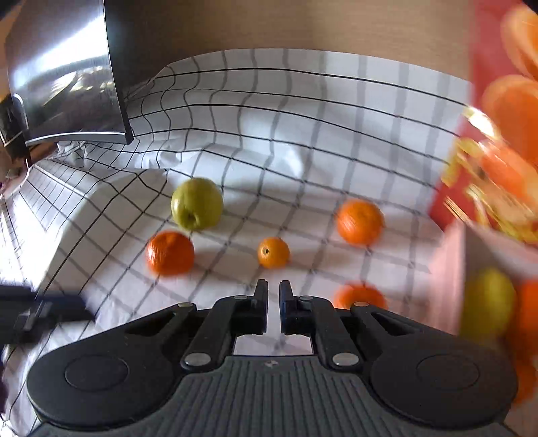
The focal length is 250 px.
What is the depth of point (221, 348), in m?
0.06
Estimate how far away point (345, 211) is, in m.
0.23
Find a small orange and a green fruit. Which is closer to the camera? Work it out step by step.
Small orange: at (168, 252), depth: about 21.5 cm
Green fruit: at (197, 201), depth: about 23.7 cm
Compare the depths: 21.5 < 23.7
Answer: small orange
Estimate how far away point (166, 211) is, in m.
0.31
